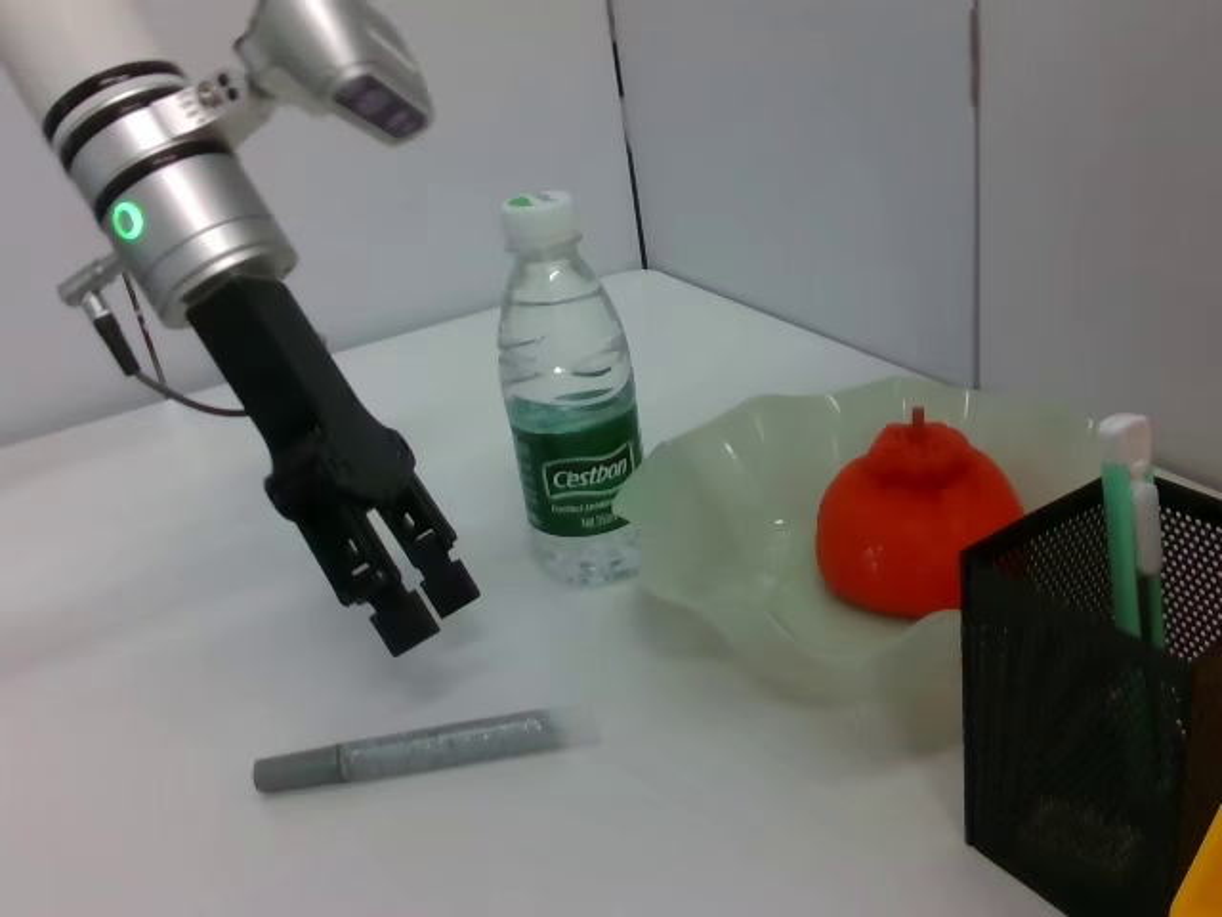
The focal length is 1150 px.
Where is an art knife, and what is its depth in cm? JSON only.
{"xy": [411, 747], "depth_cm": 43.9}
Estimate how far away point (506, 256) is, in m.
0.959
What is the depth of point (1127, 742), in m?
0.298
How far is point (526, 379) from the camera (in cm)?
50.5
